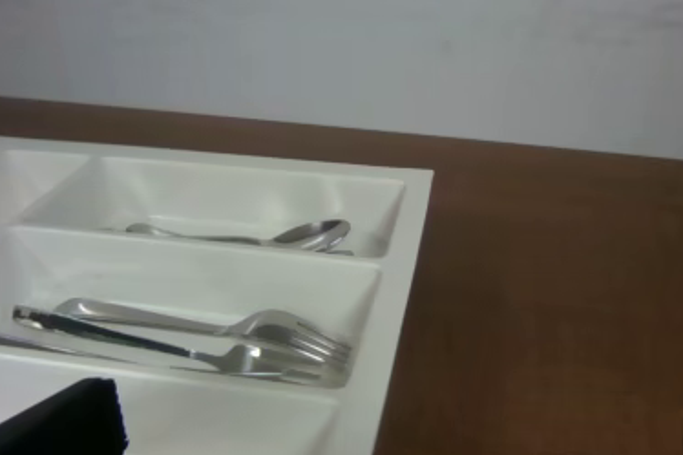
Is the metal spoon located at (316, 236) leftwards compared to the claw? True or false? true
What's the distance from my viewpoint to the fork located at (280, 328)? 34.9 cm
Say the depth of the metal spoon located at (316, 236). 41.9 cm
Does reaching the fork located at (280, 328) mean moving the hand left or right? left
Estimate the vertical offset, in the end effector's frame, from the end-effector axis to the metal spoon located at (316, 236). down: 13.2 cm
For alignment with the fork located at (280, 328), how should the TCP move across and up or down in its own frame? left: 7.1 cm; down: 14.7 cm
